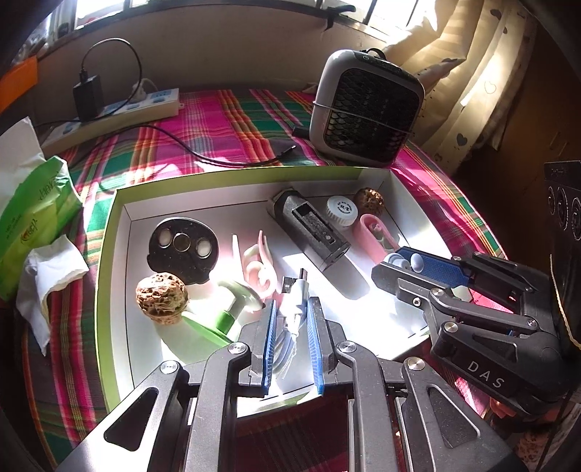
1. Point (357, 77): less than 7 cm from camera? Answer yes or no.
no
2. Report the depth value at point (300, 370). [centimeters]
11.6 cm
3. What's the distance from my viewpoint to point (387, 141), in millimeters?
217 mm
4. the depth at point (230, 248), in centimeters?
15.1 cm
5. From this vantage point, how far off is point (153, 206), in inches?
5.6 in
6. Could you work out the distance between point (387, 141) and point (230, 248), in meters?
0.205 m
